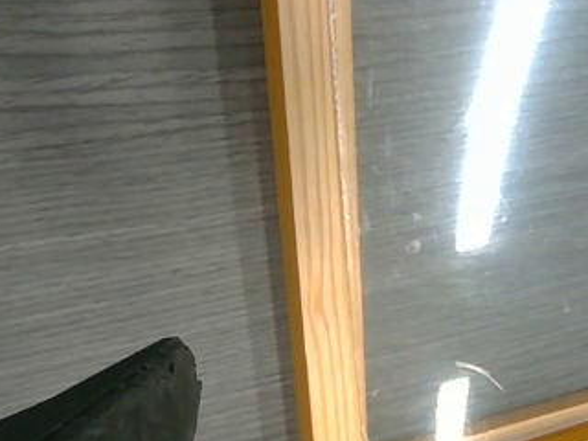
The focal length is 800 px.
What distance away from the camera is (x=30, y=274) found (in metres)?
0.208

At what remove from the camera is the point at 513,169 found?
0.233 metres

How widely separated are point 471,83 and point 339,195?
0.168ft

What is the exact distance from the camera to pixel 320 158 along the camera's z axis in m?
0.201

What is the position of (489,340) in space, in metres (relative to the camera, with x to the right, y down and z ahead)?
(0.065, 0.040, 0.254)

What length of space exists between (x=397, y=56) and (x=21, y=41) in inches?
3.47

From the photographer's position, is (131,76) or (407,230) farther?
(407,230)

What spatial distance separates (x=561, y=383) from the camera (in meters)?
0.269

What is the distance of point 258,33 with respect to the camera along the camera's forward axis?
0.201m

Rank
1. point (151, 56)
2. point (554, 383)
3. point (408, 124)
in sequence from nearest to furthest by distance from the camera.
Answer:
point (151, 56) → point (408, 124) → point (554, 383)

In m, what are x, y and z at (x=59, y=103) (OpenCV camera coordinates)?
(-0.051, -0.026, 0.196)

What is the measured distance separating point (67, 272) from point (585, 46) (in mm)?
155

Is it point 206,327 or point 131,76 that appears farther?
point 206,327

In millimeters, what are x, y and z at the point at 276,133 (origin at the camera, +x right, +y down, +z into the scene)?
(-3, -21, 204)

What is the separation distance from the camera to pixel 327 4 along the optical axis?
7.47 inches

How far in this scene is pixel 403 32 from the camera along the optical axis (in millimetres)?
209

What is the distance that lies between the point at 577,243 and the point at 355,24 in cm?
10.5

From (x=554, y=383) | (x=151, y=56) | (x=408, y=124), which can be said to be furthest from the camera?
(x=554, y=383)

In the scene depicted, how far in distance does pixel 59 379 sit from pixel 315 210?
0.080 metres

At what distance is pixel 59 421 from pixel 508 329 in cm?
17.7

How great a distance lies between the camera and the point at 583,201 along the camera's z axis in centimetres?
24.4

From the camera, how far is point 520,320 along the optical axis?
255 mm

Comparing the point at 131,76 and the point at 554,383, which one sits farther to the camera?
the point at 554,383
